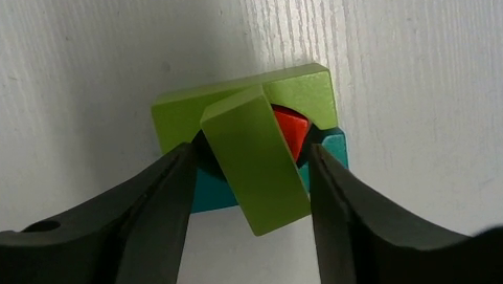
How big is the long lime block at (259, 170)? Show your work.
Real span ≈ 5.3 cm
Edge pixels: (227, 98), (284, 224)
Span in pixels = sqrt((284 - 227)^2 + (224 - 98)^2) = 138 px
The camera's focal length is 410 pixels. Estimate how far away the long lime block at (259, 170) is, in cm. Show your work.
Depth = focal length * real span / span in pixels = 410 * 5.3 / 138 = 15.7 cm
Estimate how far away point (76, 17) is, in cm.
17.8
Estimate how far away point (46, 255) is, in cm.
5.0
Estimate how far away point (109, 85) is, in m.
0.19
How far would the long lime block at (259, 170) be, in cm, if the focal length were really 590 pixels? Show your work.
Depth = focal length * real span / span in pixels = 590 * 5.3 / 138 = 22.7 cm
